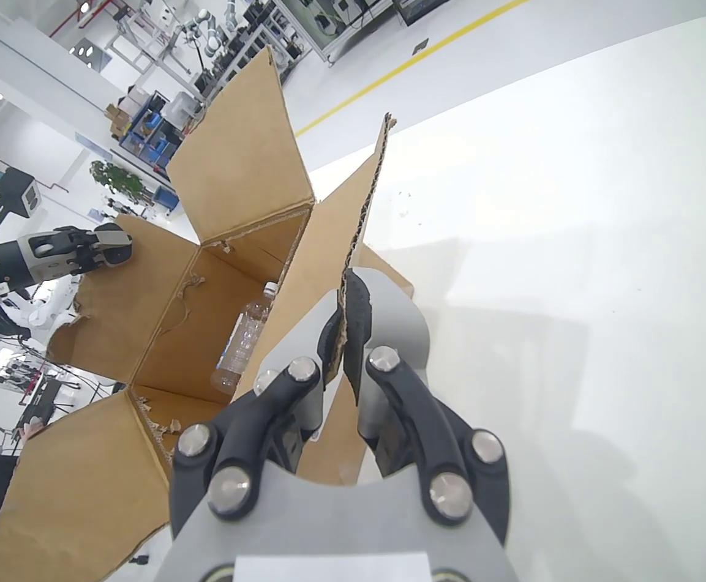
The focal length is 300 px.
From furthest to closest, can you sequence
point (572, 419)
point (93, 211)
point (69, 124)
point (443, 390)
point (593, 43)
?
point (93, 211)
point (69, 124)
point (593, 43)
point (443, 390)
point (572, 419)

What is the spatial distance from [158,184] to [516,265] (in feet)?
21.785

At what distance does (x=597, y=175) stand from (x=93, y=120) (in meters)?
6.537

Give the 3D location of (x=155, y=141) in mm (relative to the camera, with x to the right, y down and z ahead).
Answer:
(-3417, -2579, 4866)

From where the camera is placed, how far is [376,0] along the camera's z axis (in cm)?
249.9

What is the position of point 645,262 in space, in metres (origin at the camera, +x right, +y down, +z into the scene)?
(0.215, -0.021, 0.206)

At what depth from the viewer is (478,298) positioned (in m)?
0.283

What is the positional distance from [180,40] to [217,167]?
19.718 feet

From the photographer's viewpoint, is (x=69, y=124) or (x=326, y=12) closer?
(x=326, y=12)

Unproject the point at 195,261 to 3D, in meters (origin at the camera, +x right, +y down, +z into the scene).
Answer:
(-0.236, -0.042, 0.428)

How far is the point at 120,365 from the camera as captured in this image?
14.76 inches

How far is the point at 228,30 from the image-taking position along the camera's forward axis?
12.981 ft

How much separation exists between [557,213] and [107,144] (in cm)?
647.0

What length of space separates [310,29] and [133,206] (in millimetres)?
4745

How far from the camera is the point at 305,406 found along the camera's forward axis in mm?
83

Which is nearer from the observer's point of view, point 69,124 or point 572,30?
point 572,30

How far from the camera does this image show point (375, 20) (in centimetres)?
285.1

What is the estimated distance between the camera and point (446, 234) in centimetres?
34.2

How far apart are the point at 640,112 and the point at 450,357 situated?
0.940 feet

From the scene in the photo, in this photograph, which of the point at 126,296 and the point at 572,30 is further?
the point at 572,30

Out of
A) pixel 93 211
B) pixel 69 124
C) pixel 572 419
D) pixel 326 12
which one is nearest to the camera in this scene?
pixel 572 419

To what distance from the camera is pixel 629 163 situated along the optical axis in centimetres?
23.9

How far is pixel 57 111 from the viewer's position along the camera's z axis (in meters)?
3.976
